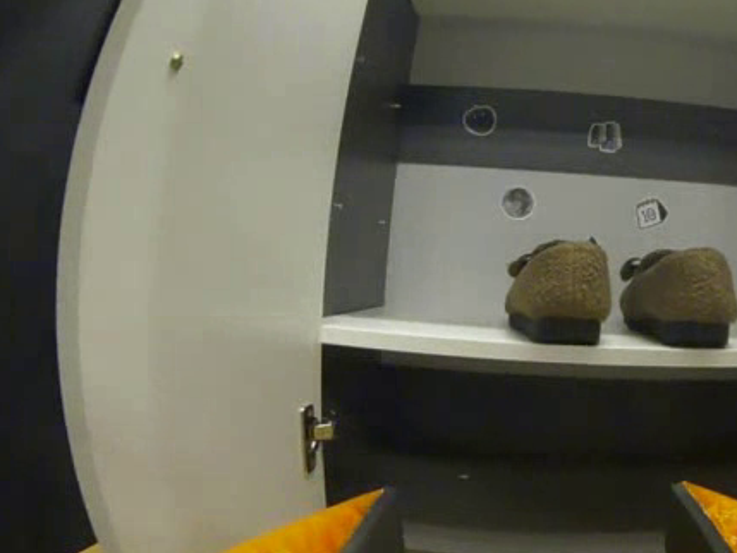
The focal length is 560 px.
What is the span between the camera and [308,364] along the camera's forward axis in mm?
427

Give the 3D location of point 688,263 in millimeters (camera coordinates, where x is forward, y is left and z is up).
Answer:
(366, -241, 10)

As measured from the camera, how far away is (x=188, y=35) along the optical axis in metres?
0.225

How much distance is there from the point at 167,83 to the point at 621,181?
616 millimetres

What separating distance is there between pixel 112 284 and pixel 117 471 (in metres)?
0.085

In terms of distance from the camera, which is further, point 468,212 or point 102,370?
point 468,212

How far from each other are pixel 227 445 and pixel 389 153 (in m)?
0.499

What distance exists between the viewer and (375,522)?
13.7 centimetres

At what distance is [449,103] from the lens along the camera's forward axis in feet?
2.352

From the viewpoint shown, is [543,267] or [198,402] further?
[543,267]

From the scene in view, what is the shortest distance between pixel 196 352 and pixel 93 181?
0.119 metres

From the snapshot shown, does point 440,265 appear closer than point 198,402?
No

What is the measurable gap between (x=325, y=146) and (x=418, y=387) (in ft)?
1.284

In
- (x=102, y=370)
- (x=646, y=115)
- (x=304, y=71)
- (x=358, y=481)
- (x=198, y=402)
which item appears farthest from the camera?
(x=646, y=115)

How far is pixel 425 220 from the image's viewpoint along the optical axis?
0.739 meters

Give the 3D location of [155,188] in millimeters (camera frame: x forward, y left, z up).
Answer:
(228, 97, 41)

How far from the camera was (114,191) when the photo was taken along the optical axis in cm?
20.1

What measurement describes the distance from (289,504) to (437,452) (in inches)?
11.76

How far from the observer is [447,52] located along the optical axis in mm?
712

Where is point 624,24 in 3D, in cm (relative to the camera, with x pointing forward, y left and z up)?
(62.0, -32.6, 39.9)

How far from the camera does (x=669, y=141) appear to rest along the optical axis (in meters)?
0.639

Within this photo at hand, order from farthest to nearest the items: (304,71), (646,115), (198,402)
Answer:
(646,115) → (304,71) → (198,402)

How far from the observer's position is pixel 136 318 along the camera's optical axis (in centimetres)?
22.3
